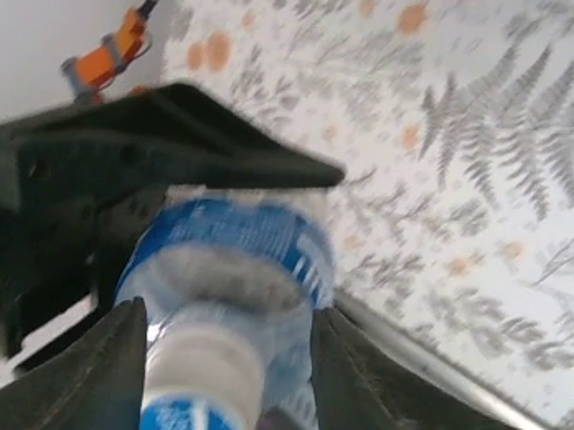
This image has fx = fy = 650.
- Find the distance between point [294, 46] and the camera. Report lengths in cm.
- 55.4 centimetres from the camera.
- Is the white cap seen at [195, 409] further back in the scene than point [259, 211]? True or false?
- False.
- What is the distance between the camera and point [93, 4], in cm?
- Somewhere near 71.6 centimetres.
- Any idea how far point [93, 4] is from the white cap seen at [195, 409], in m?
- Somewhere around 0.669 metres.
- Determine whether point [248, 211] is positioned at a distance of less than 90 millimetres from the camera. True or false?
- False.
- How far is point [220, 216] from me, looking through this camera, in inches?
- About 7.6 inches.
